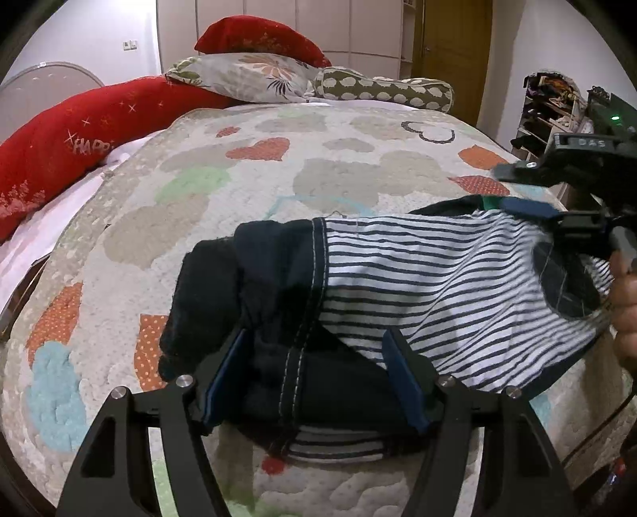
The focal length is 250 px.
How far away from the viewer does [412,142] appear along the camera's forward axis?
0.329 meters

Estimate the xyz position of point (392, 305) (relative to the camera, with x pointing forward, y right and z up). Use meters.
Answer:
(0.118, 0.038, -0.019)

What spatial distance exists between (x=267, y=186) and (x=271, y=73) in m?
0.540

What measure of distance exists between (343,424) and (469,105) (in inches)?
131.65

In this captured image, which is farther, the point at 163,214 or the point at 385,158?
the point at 385,158

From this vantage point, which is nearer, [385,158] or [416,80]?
[385,158]

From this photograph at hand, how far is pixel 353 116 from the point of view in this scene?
0.418 metres

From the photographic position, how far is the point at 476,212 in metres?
0.156

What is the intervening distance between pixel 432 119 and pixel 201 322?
25.16 inches

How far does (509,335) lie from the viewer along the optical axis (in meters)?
0.103

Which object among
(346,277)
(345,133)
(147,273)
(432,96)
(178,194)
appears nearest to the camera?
(346,277)

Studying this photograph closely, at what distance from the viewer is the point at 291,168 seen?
25.8 cm

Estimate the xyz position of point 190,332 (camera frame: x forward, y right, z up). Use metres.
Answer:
(0.100, -0.058, -0.030)

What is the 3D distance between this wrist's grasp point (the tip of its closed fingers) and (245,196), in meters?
0.153

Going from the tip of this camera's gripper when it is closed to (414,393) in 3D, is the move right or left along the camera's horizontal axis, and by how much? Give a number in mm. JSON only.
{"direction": "right", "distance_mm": 33}

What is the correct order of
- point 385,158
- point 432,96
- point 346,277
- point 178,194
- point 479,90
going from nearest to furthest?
point 346,277 → point 178,194 → point 385,158 → point 432,96 → point 479,90

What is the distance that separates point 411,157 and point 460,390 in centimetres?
30.3

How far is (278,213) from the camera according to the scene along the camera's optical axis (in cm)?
20.0

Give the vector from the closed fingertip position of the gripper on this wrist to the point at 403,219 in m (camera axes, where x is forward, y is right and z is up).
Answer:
(0.013, 0.054, 0.065)

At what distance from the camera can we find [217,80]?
1.582ft

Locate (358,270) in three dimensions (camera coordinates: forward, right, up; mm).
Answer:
(115, 20, -2)

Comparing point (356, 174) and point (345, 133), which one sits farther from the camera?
point (345, 133)

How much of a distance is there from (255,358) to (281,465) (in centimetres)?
5.3

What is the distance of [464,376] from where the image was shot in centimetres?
9.6

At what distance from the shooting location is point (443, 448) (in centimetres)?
4.4

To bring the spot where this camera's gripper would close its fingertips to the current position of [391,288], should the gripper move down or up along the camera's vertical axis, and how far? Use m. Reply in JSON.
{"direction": "up", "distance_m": 0.024}

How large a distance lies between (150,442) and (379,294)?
14.4cm
